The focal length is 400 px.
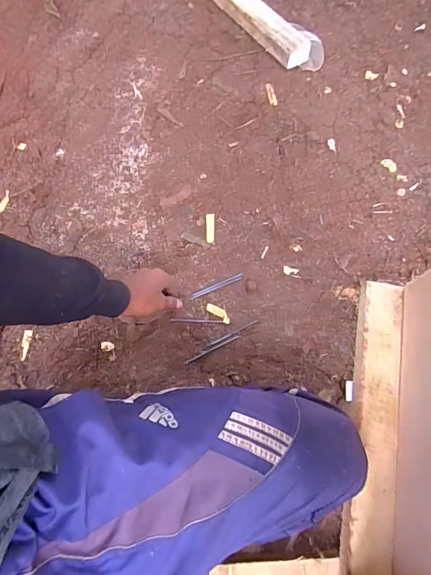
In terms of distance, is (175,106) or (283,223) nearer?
(283,223)

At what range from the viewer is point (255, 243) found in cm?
74.0

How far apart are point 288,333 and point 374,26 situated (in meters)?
0.755

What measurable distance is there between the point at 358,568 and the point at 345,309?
1.218 ft

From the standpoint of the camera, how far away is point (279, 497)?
42.8cm

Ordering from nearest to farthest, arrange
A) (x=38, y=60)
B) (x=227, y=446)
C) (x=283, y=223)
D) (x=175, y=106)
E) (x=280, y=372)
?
1. (x=227, y=446)
2. (x=280, y=372)
3. (x=283, y=223)
4. (x=175, y=106)
5. (x=38, y=60)

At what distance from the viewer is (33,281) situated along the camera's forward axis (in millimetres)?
433

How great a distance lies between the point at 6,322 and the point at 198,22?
2.760 feet

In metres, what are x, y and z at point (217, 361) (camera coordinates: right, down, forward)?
(0.004, 0.124, 0.668)

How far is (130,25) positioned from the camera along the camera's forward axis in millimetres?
935

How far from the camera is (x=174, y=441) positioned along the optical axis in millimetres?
393

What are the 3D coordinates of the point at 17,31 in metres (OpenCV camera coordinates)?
(-0.510, -0.660, 1.024)

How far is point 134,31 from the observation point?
928mm

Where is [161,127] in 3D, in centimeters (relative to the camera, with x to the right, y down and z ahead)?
(-11.4, -33.9, 83.9)

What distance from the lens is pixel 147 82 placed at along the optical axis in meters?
0.881

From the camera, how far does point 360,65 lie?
0.862m

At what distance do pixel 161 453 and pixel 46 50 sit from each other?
1.010 meters

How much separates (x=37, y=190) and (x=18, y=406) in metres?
0.579

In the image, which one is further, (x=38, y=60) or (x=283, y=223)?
(x=38, y=60)

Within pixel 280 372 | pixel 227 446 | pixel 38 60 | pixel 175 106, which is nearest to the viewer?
pixel 227 446

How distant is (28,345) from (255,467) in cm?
46.8

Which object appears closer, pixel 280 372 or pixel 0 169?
pixel 280 372

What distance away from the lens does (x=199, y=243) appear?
746mm
